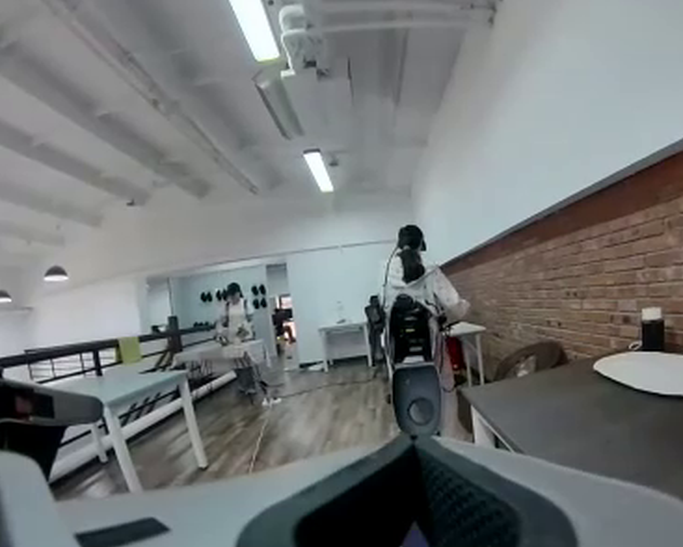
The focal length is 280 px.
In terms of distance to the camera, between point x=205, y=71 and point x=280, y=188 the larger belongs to point x=280, y=188.
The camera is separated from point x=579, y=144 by 0.84 m.
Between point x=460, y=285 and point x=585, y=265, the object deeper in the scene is point x=460, y=285.
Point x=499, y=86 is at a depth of 1.40 m.
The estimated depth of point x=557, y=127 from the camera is 0.96 m.
